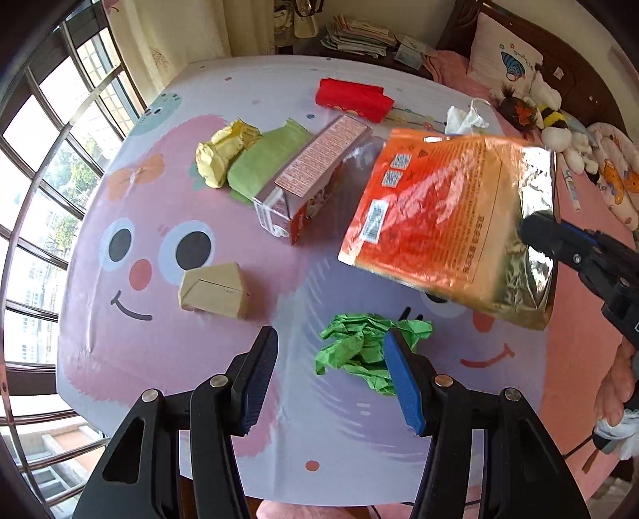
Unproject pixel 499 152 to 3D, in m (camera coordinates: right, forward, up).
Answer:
(0.105, 0.112, 0.074)

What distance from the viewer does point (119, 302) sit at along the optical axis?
196 millimetres

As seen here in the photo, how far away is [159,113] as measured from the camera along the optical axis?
0.28m

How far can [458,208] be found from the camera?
0.13 m

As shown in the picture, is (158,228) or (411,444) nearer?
(411,444)

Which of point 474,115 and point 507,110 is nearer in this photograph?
point 474,115

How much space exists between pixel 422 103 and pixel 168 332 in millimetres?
474

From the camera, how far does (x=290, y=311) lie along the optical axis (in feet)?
0.69

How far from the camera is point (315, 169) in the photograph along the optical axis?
0.19 metres

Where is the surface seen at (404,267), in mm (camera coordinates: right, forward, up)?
(46, 146, 4)

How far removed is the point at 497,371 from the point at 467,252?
184mm

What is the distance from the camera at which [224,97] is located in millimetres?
288

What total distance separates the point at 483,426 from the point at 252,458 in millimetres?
208

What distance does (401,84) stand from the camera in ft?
1.09

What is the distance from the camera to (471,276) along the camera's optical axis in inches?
4.78

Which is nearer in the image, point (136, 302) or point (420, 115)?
point (136, 302)

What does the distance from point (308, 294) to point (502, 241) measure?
160 mm

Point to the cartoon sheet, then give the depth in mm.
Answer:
(160, 359), 188 mm
